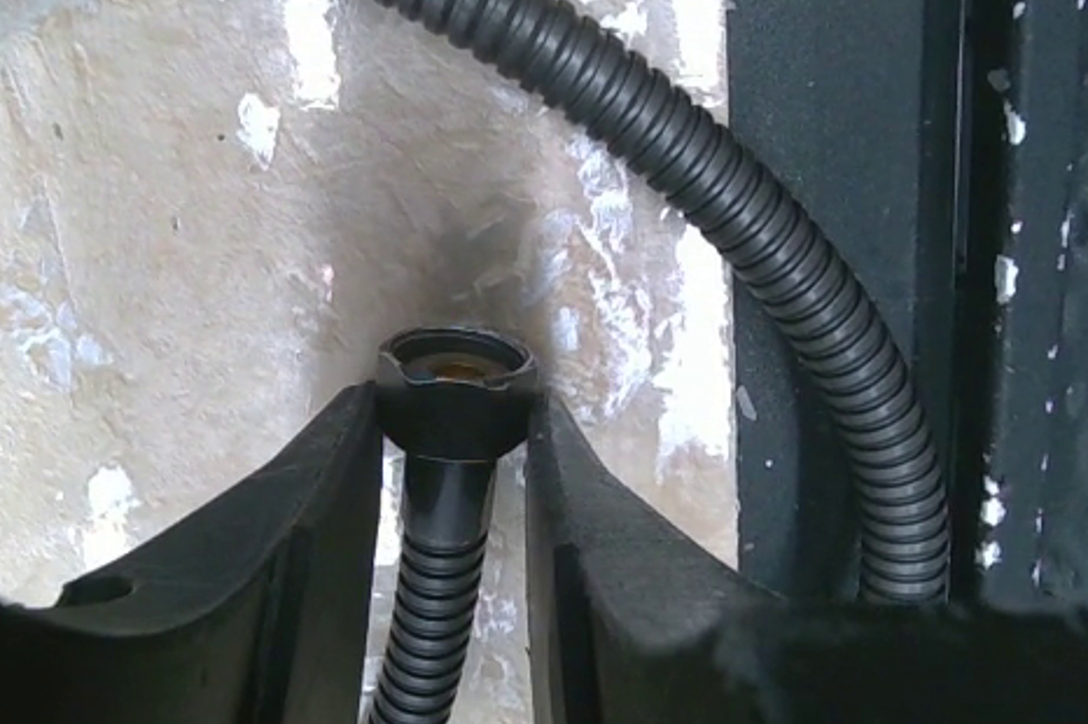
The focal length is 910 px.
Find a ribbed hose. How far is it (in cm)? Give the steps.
Location: (412, 699)
Endpoints: (381, 668), (456, 684)
Apparent size = sqrt((456 - 381)^2 + (684 - 668)^2) = 77 px
Real size ≈ 1.3 cm
Distance = focal length * real size / apparent size = 910 * 1.3 / 77 = 15.4 cm
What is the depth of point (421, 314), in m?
0.15
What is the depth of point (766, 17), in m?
0.13
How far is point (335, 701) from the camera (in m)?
0.10
